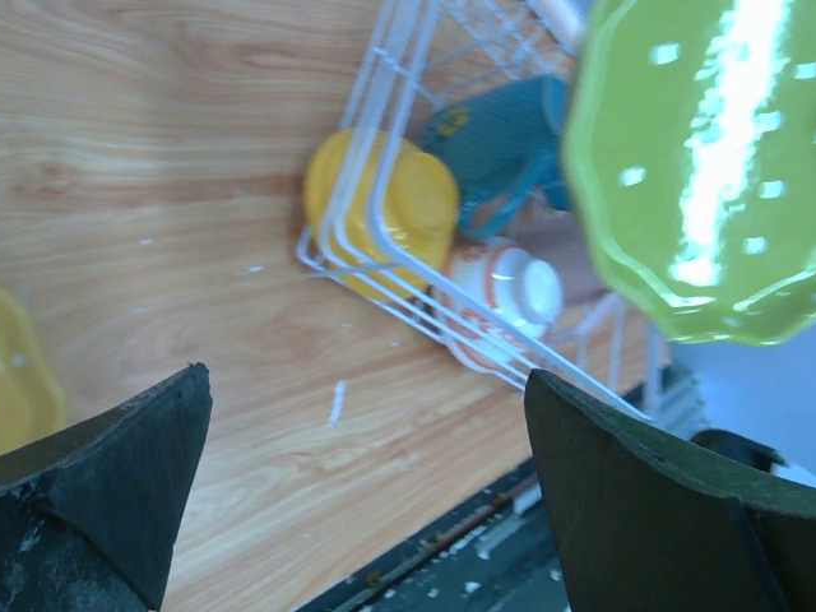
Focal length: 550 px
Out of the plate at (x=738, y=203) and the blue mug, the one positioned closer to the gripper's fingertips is the plate.
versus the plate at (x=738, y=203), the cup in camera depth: farther
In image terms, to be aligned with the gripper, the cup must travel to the left.
